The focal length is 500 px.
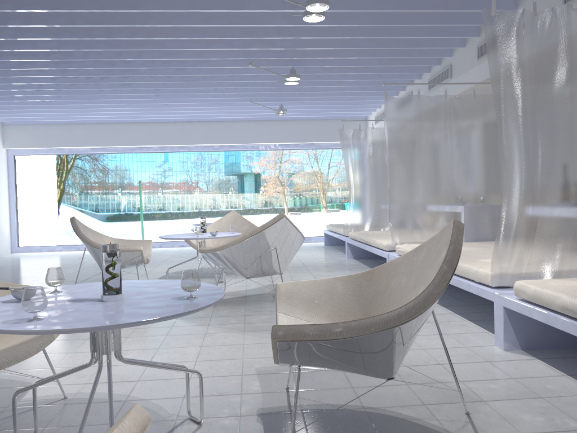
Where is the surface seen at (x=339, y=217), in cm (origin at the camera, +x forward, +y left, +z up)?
(1178, -120, -2)

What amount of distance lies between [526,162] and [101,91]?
6.15m

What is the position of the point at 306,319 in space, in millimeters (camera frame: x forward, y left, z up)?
(2168, -77, -446)

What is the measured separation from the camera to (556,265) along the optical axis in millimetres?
2753

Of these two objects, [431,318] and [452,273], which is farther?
[431,318]

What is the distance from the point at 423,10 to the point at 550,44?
70.5 inches

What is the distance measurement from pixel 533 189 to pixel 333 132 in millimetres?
7326

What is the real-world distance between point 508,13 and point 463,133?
7.65 ft

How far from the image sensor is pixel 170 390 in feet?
7.48

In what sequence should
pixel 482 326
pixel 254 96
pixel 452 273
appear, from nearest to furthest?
1. pixel 452 273
2. pixel 482 326
3. pixel 254 96

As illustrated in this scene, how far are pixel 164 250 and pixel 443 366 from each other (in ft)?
24.8

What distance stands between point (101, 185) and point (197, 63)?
253 inches

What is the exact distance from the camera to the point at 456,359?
2599 millimetres

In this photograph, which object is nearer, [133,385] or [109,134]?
[133,385]

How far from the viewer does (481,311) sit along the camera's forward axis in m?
3.66

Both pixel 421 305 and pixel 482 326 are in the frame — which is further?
pixel 482 326

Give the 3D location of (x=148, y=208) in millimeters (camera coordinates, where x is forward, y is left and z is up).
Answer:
(11441, 3206, 174)

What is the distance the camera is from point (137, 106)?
8.23m

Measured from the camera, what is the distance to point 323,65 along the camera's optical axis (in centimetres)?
599

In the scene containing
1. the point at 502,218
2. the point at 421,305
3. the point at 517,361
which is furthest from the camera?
the point at 502,218

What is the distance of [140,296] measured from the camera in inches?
67.7

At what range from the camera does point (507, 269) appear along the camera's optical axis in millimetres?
2770

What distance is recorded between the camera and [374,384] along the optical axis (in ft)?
7.47
